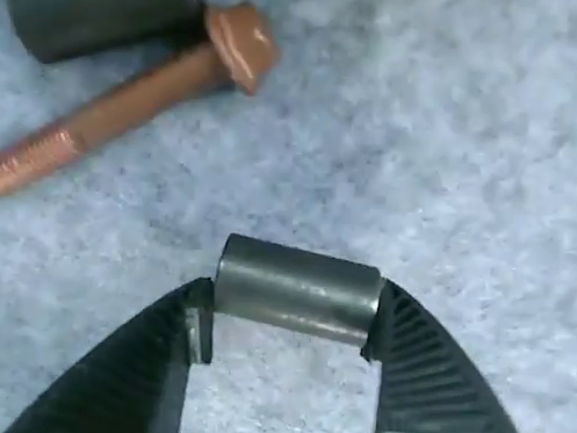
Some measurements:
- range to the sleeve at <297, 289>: 11.0 cm.
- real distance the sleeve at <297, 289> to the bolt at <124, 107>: 5.3 cm.
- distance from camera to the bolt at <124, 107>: 11.0 cm.
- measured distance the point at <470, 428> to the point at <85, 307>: 10.2 cm.
